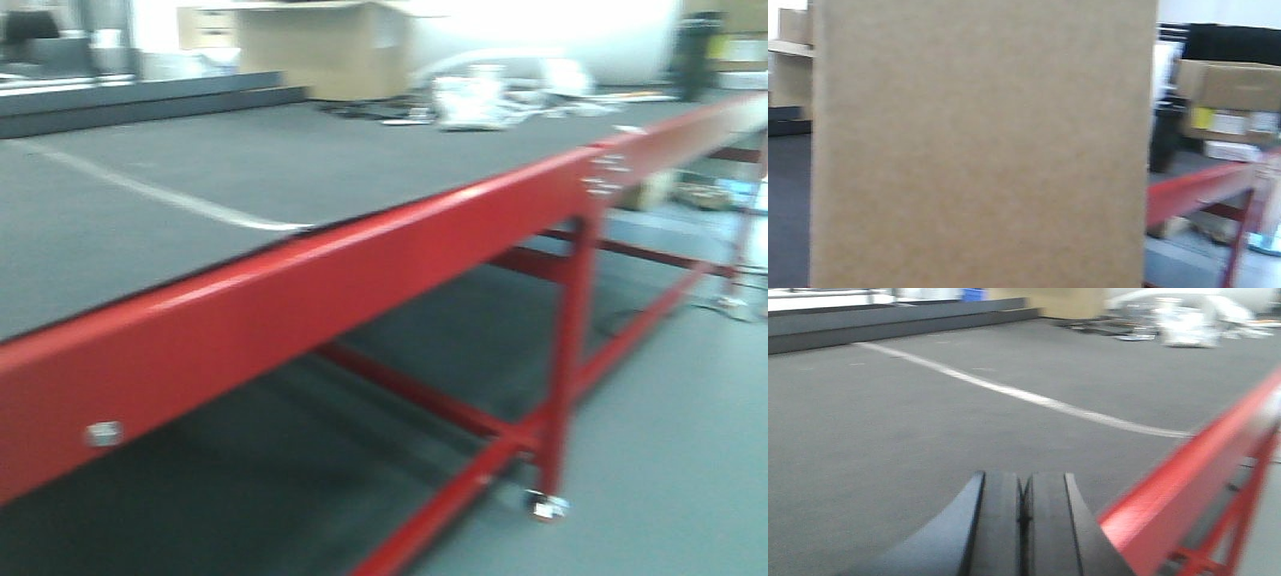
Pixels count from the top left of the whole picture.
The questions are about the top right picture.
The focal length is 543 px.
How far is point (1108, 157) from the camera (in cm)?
10.1
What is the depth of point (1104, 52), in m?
0.104
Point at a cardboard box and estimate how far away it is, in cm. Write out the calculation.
Location: (984, 217)
Edges: (812, 201), (1144, 207)
Apparent span = √((1144 − 812)² + (207 − 201)²) = 332 px
True span ≈ 6.0 cm
Depth = focal length × true span / apparent span = 543 × 6.0 / 332 = 9.8 cm
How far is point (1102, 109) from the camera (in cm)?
10.5
